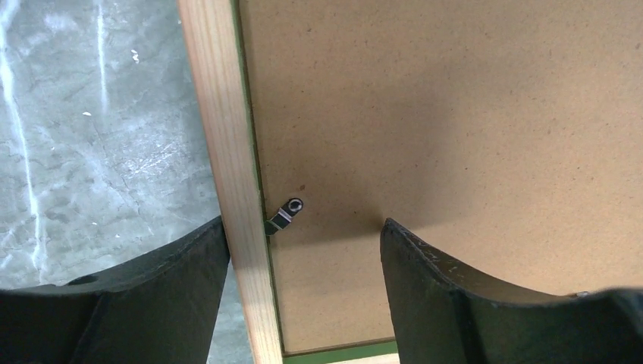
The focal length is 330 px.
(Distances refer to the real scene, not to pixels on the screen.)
The distance separating the spot at pixel (452, 45) and the spot at pixel (252, 76) is roughly 3 inches.
The distance between the lens and the spot at pixel (452, 45) is 5 inches.
Measured from the camera, the spot at pixel (174, 329) is 4 inches away.
Measured in 3D, the distance from the spot at pixel (261, 70) to the spot at pixel (411, 248) is 3 inches.
